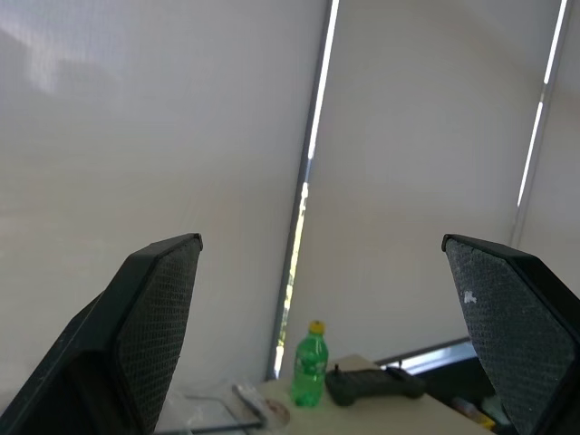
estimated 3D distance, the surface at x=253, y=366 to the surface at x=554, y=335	85.6 cm
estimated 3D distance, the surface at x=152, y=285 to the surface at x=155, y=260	0.7 cm
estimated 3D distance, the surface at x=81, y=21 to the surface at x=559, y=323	65.0 cm
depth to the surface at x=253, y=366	84.3 cm
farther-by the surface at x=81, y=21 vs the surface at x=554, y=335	45.2 cm
